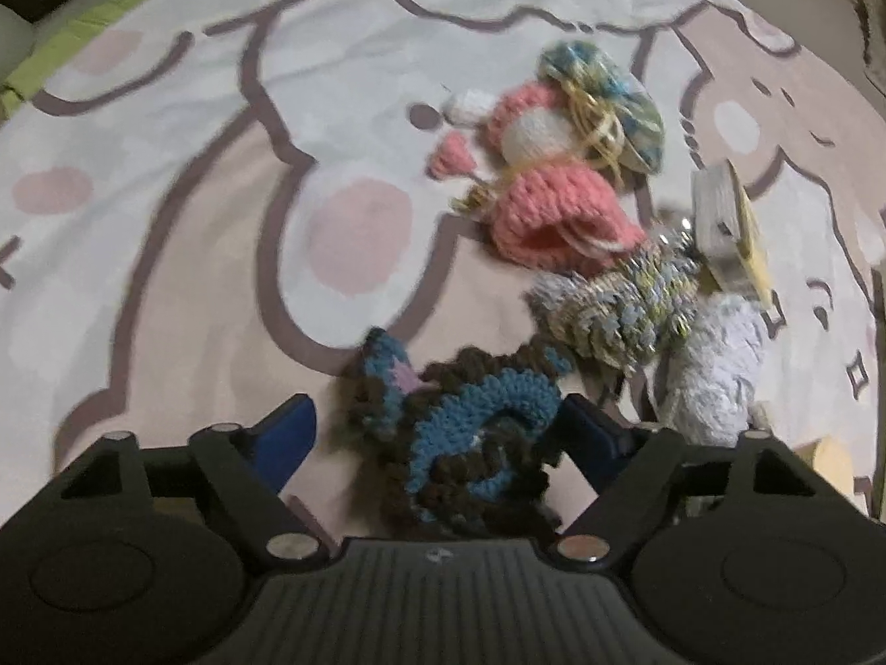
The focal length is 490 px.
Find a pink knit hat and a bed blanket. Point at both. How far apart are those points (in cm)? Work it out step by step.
Pink knit hat: at (551, 210), depth ≈ 18.9 cm
Bed blanket: at (175, 136), depth ≈ 20.5 cm
Gap across the image ≈ 17.6 cm
Depth gap = 20.5 − 18.9 = 1.6 cm
Total distance = √(gap across the image² + depth gap²) = √(17.6² + 1.6²) = 17.7 cm
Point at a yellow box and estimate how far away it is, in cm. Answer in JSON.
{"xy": [733, 229], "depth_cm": 19.8}
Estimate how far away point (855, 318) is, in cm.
26.6
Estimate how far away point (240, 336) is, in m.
0.179
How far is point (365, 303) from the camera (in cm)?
19.7
